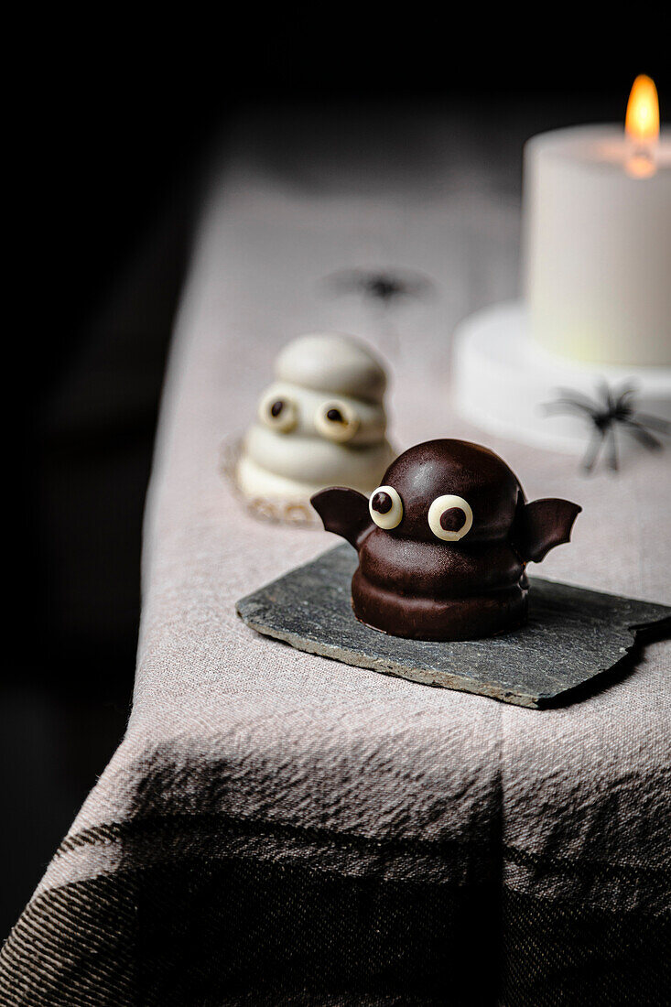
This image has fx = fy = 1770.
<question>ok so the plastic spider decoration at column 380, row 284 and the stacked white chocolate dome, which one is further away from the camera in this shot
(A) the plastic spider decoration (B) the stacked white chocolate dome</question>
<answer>A</answer>
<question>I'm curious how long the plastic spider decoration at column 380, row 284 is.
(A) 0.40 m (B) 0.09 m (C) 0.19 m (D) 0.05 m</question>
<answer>D</answer>
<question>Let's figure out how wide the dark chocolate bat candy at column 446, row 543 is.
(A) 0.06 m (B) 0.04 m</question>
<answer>A</answer>
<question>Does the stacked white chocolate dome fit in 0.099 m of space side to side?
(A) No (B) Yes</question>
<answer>B</answer>
